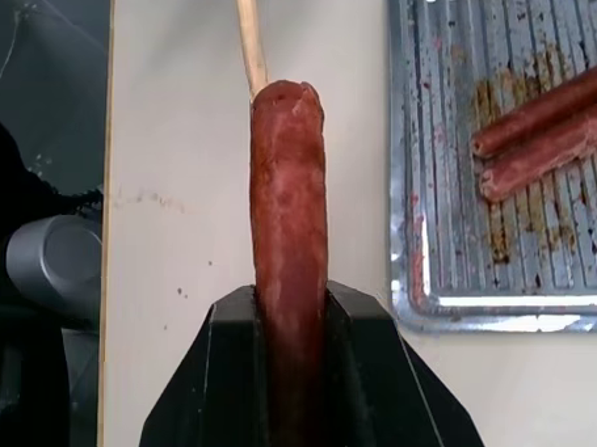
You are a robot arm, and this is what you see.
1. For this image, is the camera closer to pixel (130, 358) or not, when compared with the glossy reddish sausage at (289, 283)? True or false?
false
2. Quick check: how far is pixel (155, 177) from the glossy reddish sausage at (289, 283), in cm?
About 24.6 cm, straight-line.
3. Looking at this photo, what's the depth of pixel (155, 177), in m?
Roughly 0.312 m.
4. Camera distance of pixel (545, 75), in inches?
11.1 in from the camera.
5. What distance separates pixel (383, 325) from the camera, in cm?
Roughly 7.7 cm.
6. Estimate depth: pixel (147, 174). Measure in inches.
Close to 12.3 in.
